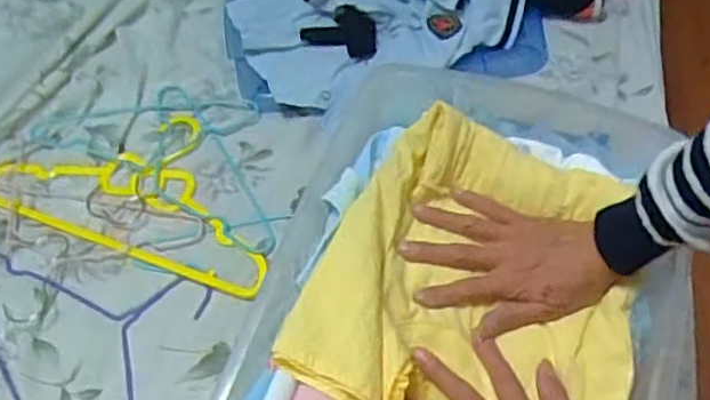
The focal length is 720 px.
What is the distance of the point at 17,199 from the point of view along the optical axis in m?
0.887

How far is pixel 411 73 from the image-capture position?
68.7cm

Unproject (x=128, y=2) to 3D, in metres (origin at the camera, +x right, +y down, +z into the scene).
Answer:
(-0.321, -0.279, 1.021)

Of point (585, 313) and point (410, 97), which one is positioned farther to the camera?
point (410, 97)

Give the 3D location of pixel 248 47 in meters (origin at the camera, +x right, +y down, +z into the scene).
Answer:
(-0.143, -0.205, 0.968)

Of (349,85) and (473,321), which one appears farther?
(349,85)

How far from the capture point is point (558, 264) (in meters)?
0.587

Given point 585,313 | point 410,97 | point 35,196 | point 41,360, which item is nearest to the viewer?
point 585,313

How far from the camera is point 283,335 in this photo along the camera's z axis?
20.62 inches

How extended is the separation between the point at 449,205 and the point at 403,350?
15.4 cm

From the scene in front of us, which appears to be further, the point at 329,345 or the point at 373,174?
the point at 373,174

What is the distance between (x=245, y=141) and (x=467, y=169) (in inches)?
14.25

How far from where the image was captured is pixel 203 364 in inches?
30.43

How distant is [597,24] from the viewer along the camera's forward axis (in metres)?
1.009

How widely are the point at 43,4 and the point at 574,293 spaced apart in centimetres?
85.5

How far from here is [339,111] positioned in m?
0.900

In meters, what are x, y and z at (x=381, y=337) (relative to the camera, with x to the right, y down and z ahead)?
(0.020, 0.104, 0.546)

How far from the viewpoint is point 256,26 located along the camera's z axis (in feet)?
3.207

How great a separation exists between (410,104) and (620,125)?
19.5 centimetres

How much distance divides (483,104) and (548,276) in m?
0.191

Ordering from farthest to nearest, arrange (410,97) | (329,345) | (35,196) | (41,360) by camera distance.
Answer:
(35,196)
(41,360)
(410,97)
(329,345)

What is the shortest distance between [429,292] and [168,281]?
0.346 m

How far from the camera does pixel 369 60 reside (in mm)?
954
